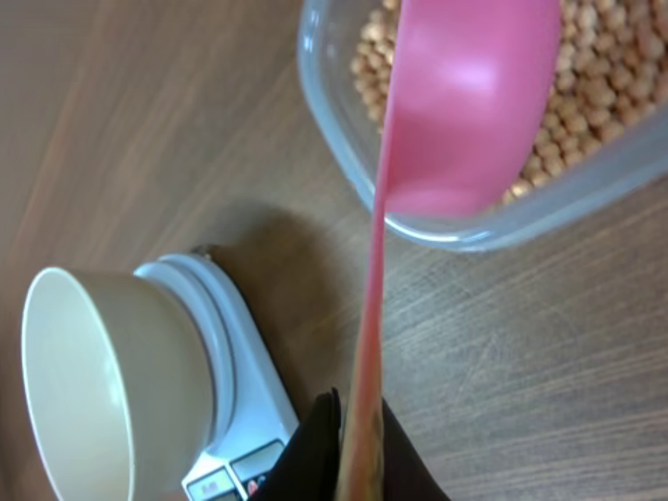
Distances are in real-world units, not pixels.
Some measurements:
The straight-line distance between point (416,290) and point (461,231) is 3.9 in.
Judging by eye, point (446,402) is 8.8 in from the camera.
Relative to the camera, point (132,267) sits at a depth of 17.0 in.
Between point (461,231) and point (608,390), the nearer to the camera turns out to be point (461,231).
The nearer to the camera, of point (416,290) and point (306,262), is point (416,290).
